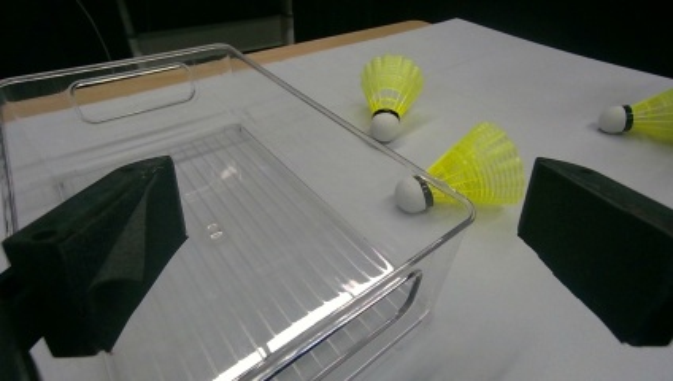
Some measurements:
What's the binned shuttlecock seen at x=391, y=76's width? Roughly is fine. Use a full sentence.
The binned shuttlecock seen at x=391, y=76 has a width of 0.05 metres.
